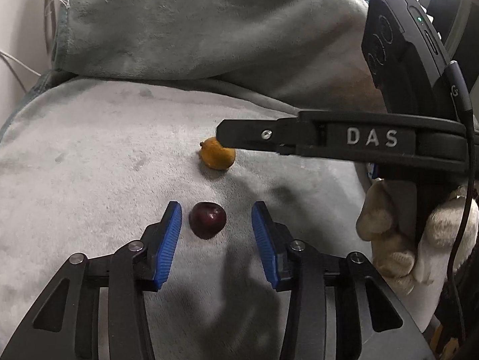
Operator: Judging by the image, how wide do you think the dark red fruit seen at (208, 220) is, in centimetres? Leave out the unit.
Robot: 2.5
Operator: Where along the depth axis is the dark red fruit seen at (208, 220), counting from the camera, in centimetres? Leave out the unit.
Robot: 12.4
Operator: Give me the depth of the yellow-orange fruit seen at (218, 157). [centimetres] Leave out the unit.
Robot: 15.8
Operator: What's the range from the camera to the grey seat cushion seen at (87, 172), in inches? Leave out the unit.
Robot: 5.1
